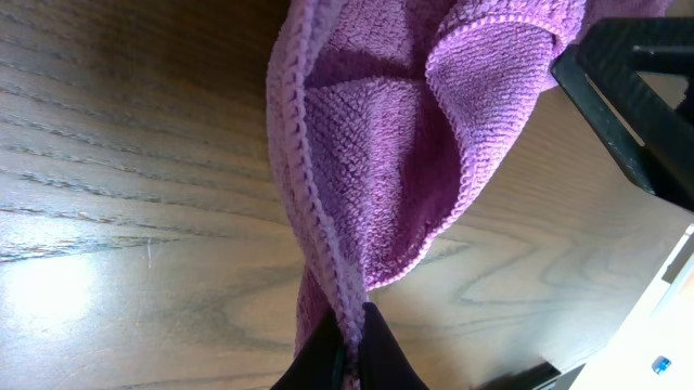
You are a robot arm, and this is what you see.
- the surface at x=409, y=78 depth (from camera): 0.137 meters
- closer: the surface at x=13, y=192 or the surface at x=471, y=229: the surface at x=13, y=192
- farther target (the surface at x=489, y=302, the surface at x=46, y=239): the surface at x=489, y=302
